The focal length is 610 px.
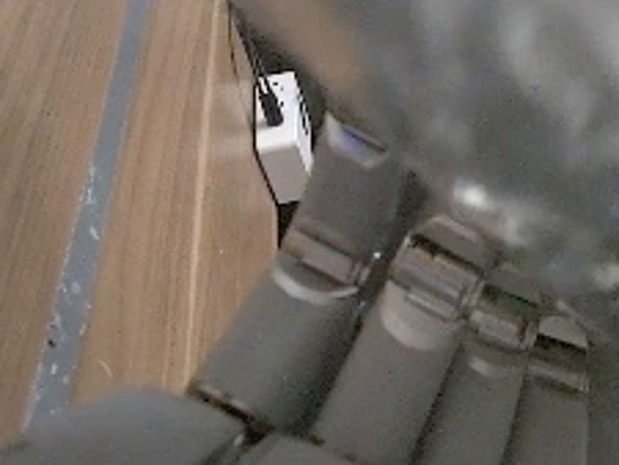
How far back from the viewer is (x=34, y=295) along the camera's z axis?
0.919ft

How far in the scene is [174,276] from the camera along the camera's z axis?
0.415 meters

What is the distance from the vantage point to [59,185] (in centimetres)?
32.4

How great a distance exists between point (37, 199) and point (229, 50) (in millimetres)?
455

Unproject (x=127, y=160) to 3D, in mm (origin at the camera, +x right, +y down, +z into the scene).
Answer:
(-93, -34, 401)

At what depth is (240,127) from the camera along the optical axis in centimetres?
69.2

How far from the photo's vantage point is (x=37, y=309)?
0.279 meters

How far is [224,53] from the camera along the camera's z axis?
0.701 metres

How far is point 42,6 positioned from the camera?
35.9 centimetres

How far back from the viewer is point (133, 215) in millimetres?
386

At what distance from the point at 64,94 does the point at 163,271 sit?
98mm

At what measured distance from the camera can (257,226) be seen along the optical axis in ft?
2.118

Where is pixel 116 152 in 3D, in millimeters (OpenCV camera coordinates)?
(-95, -36, 391)

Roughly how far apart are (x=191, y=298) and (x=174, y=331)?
0.045 m

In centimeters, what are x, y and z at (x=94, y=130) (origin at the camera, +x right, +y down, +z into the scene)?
(-10.1, -4.5, 37.5)

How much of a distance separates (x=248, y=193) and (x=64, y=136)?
314 mm
